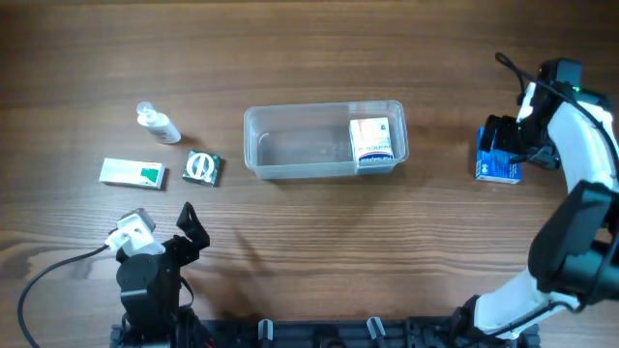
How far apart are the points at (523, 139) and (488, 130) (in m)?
0.084
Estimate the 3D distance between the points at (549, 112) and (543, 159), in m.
0.181
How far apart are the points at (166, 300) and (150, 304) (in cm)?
6.0
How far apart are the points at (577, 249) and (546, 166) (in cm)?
36.3
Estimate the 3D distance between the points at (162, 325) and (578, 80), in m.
0.720
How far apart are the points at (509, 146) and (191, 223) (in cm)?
56.7
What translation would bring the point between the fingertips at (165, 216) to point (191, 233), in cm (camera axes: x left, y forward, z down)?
-6.5, -7.3, 2.1
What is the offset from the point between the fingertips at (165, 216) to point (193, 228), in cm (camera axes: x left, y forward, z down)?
-6.9, -7.1, 1.4
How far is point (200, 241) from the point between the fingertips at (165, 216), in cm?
10.1
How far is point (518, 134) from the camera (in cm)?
75.2
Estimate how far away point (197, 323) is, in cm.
71.5
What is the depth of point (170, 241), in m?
0.696
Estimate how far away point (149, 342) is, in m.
0.594
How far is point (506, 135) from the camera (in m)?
0.792
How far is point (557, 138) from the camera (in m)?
0.594
